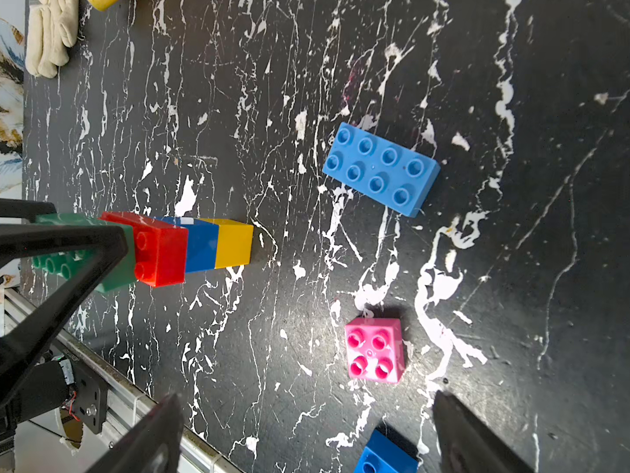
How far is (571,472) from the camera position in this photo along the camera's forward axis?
147mm

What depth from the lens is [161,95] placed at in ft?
1.012

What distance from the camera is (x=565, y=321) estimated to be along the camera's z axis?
0.148 metres

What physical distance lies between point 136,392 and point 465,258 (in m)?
0.390

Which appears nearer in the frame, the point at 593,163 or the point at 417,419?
the point at 593,163

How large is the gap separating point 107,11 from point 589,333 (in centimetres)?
53.7

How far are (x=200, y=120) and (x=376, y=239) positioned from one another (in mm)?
201

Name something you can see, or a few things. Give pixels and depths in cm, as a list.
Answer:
- half-built spoon [185, 248]: 17.1 cm

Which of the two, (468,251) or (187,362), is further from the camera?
(187,362)

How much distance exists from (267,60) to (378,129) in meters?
0.114

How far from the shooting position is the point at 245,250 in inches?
9.41

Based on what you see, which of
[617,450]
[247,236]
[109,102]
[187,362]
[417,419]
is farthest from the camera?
[109,102]

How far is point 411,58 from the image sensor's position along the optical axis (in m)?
0.182

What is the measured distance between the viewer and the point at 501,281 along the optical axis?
0.161 metres

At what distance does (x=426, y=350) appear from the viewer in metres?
0.180

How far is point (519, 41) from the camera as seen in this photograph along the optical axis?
0.155 m

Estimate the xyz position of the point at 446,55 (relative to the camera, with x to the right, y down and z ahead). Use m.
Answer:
(0.076, -0.098, 0.173)

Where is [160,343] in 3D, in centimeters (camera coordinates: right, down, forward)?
(-17.2, 11.1, 31.9)
